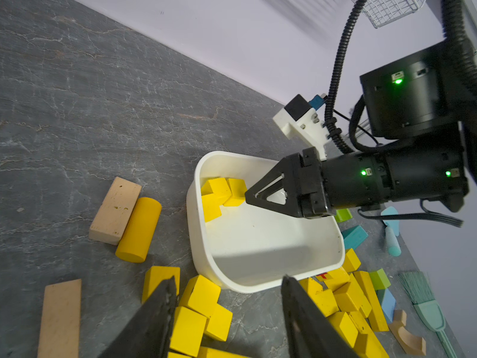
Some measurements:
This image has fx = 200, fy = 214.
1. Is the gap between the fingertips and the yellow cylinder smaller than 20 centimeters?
yes
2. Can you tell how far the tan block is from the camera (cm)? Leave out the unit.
20.7
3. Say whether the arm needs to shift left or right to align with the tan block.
left
